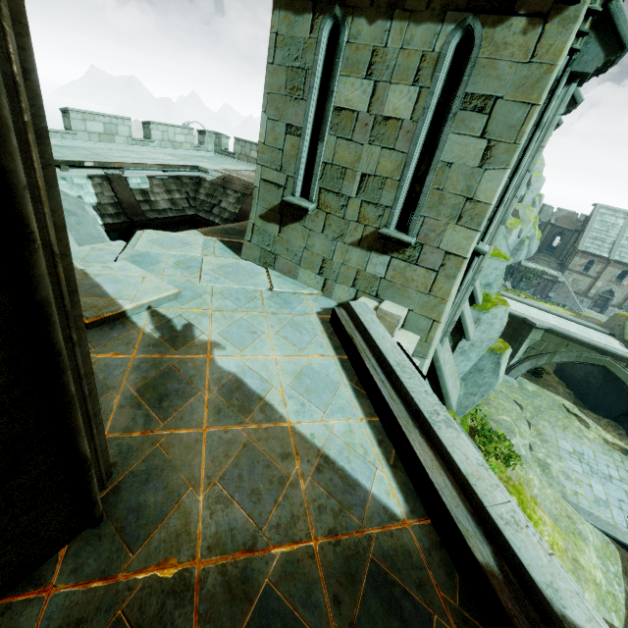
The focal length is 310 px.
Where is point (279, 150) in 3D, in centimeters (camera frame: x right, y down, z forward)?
(-53, -248, 476)

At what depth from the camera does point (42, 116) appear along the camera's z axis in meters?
1.09

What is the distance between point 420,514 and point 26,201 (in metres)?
2.85

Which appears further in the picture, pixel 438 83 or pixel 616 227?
pixel 616 227

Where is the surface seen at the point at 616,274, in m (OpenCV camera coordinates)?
(41.64, -5.47, 43.19)

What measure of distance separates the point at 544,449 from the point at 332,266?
2057 centimetres

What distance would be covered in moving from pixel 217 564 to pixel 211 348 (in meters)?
2.03

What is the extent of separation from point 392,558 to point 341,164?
4.34 m

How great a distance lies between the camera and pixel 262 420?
2.78 m

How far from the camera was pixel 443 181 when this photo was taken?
3.81 meters

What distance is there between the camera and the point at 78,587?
1.64m

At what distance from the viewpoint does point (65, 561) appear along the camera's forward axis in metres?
1.71

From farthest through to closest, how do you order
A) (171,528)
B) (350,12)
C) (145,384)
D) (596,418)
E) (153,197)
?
(596,418) → (153,197) → (350,12) → (145,384) → (171,528)

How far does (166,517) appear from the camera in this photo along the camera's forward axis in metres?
1.98

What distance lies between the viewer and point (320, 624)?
1703 mm

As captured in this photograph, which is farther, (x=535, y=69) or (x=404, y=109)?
(x=404, y=109)

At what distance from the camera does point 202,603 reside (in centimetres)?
168

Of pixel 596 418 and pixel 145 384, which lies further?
pixel 596 418

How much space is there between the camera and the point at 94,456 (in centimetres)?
187

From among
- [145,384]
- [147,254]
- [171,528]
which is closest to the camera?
[171,528]

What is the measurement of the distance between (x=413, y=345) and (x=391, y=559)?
8.84ft

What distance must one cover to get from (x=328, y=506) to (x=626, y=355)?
26273 millimetres

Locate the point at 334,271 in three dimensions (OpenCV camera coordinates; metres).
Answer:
(0.32, -0.67, 4.95)
